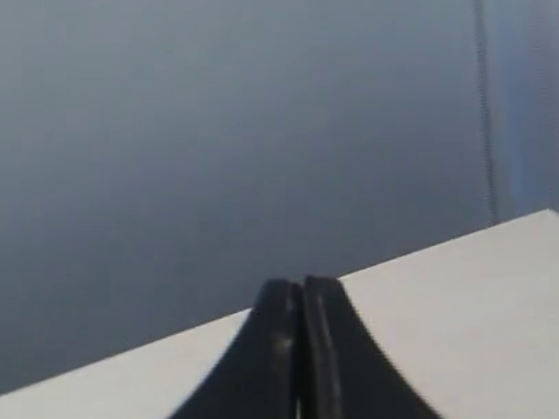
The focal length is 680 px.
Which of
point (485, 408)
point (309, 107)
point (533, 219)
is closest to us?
point (485, 408)

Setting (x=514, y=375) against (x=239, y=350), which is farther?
(x=514, y=375)

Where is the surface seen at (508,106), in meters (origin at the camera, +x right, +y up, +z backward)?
(0.314, 0.141, -0.909)

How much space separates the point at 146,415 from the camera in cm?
63.1

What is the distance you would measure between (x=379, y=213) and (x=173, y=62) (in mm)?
365

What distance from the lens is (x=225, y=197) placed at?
3.160ft

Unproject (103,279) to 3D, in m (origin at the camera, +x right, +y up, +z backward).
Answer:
(-0.250, -0.098, -0.992)

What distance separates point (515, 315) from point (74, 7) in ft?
2.08

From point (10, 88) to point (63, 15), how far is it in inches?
4.69

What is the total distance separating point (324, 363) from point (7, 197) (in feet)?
3.04

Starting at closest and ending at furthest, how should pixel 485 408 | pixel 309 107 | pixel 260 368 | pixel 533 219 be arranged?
pixel 260 368 < pixel 485 408 < pixel 533 219 < pixel 309 107

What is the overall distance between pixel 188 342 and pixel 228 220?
286mm

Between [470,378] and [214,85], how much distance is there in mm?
522

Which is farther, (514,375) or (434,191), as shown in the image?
(434,191)

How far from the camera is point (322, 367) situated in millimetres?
91

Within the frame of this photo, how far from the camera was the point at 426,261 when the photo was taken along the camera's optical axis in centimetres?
72.8

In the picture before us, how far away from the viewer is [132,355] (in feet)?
2.39

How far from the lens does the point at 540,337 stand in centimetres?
57.3

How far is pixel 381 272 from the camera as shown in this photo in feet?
2.40

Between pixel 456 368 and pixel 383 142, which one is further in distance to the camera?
pixel 383 142

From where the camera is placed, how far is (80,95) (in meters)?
0.90

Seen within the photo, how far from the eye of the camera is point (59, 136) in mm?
913

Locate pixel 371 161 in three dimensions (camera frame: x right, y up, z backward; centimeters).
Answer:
(13.2, 6.9, -96.6)
